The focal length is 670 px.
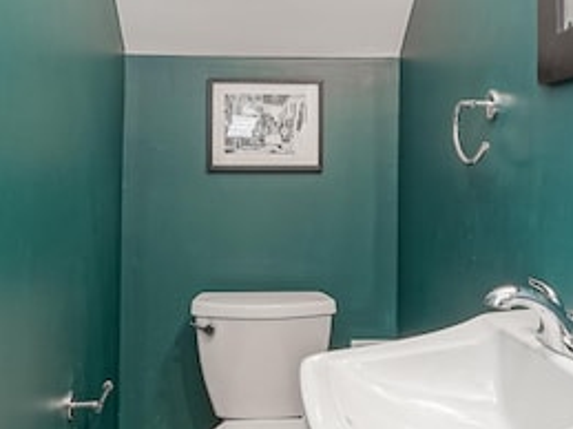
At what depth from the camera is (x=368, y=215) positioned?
2427 mm

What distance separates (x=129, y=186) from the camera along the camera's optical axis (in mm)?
2412

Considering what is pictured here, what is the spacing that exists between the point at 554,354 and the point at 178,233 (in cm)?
169

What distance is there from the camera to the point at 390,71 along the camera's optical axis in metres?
2.38

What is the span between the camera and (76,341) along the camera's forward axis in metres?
1.77

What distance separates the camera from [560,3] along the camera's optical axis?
1051 millimetres

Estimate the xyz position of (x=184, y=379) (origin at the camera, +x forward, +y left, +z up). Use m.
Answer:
(2.46, 0.34, -0.56)

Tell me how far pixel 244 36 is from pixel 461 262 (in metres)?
1.11

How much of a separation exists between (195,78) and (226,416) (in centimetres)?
113

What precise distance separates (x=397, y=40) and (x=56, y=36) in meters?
1.23

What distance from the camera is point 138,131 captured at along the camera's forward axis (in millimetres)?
2398

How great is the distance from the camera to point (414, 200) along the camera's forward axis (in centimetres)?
218

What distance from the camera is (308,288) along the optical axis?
2.42 metres

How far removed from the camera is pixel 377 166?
242 cm

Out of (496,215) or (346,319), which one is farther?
(346,319)

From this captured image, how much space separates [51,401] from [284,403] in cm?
84

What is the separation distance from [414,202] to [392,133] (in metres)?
0.34

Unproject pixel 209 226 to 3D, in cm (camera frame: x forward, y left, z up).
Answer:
(242, 26, -3)

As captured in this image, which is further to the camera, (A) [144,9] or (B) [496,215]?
(A) [144,9]

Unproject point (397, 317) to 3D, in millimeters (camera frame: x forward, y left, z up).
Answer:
(2438, -406, -363)
